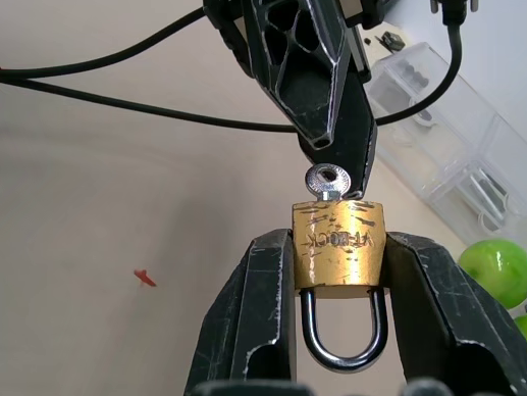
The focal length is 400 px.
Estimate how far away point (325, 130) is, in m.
0.11
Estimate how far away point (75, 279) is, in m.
0.23
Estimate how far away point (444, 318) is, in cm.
6.5
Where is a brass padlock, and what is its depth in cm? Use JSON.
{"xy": [339, 235], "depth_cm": 9.6}
